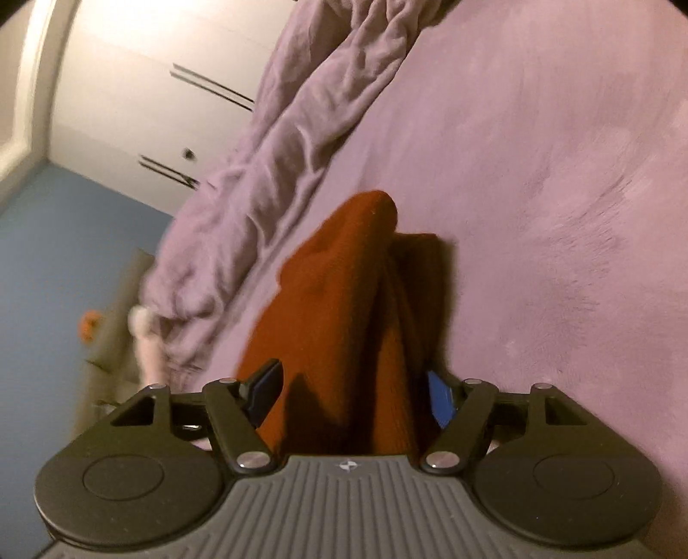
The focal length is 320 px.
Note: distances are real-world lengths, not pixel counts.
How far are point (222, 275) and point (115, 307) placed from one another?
1.410 meters

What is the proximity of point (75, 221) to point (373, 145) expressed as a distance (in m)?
2.634

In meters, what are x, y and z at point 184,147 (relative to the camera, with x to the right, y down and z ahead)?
(-1.186, -1.034, 1.938)

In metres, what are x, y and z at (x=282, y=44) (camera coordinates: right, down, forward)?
(-0.120, -0.448, 0.449)

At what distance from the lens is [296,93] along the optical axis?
1.571 feet

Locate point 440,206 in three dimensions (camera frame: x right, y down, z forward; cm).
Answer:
(5.8, -5.3, 19.1)

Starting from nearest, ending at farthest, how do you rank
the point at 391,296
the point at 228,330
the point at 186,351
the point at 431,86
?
1. the point at 391,296
2. the point at 431,86
3. the point at 228,330
4. the point at 186,351

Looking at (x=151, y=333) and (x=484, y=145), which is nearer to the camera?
(x=484, y=145)

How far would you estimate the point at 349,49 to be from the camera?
38.9cm

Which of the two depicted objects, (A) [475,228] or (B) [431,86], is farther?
(B) [431,86]

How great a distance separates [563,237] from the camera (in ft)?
0.358

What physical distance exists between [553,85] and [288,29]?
1.689 ft

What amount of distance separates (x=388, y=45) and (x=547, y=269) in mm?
414

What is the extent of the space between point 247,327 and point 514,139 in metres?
0.504

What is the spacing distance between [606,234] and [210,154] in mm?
2407

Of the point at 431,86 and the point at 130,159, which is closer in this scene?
the point at 431,86

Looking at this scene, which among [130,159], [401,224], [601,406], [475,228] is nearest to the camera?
[601,406]

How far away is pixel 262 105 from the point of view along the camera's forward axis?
1.863ft

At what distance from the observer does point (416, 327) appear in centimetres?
15.8

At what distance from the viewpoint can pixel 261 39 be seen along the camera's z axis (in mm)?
1426

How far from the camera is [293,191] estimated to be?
0.500m

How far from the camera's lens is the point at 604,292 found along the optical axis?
86mm

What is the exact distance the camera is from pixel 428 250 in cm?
16.9
